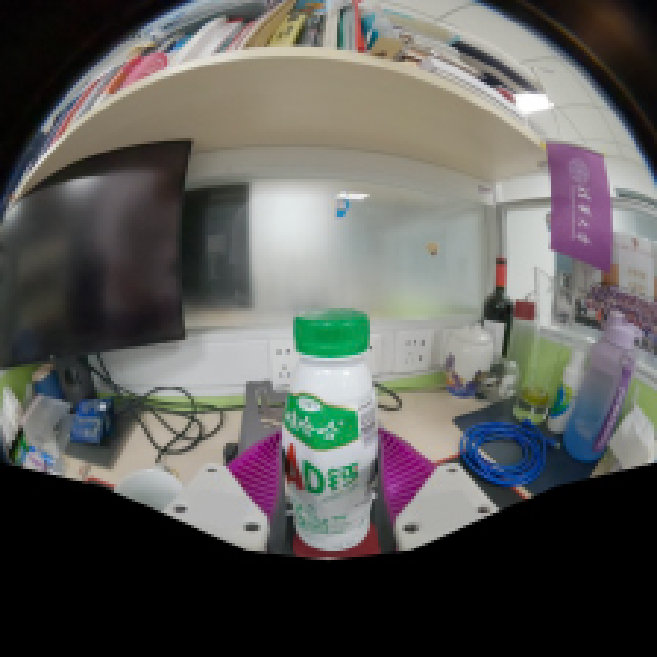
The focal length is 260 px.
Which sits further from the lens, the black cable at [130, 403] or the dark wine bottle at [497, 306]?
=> dark wine bottle
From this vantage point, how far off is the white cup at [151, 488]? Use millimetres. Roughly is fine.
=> 143
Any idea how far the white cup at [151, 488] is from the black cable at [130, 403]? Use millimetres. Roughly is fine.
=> 309
